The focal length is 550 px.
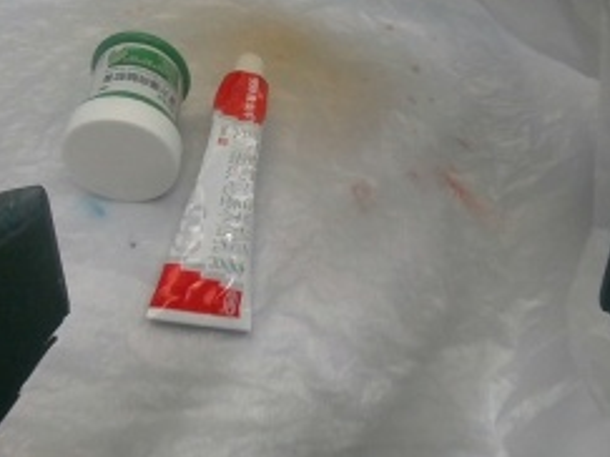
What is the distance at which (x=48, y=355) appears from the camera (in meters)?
0.166

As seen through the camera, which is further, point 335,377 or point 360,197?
point 360,197

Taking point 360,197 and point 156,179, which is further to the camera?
point 360,197

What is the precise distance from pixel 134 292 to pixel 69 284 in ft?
0.070

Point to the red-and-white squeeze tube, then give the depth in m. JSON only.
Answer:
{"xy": [214, 207], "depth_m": 0.199}

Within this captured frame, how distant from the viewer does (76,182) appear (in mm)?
200

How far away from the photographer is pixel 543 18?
21.5 centimetres

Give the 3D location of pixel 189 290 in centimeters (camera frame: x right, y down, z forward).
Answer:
(-3.8, 2.0, 18.1)

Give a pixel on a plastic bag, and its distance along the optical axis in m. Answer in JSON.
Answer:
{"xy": [428, 352], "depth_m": 0.187}

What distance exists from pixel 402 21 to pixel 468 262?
17.3cm

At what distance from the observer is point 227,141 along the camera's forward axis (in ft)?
0.709

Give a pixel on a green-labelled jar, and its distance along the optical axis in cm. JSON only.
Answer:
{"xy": [129, 131], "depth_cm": 18.5}

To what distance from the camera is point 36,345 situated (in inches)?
2.97

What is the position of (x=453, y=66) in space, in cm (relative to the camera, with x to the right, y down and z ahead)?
(8.1, -8.9, 30.0)

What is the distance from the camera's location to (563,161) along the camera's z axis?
261mm

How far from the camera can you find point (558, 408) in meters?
0.181

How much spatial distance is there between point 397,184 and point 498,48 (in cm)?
14.0

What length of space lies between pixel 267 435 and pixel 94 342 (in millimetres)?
61

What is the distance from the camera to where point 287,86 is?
0.264m

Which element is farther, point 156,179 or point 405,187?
point 405,187
